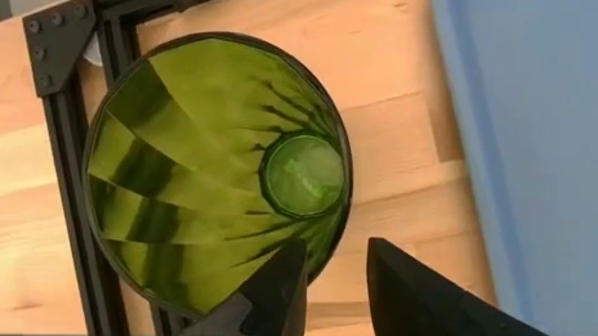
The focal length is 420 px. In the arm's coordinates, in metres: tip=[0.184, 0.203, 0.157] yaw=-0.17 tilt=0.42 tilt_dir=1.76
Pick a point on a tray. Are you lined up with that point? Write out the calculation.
Tray: at (570, 27)
Spot straight below the gripper: (351, 227)
Offset right in the image: about 0.127 m
Offset up in the image: about 0.116 m
Image right, in the arm's axes = (cos(yaw), sin(yaw)) = (cos(-0.17), sin(-0.17)) = (0.986, -0.169)
Image up, in the arm's axes = (-sin(yaw), cos(yaw)) = (0.169, 0.986)
Move = offset right * image right + offset up * image up = 0.127 * (0.986, -0.169) + 0.116 * (0.169, 0.986) = (0.145, 0.093) m
Goal = tip + move = (0.184, 0.203) + (0.145, 0.093) = (0.329, 0.296) m
Distance to move = sqrt(0.145^2 + 0.093^2) = 0.172 m
Lined up (within 0.02 m)? 0.172 >= 0.02, so no
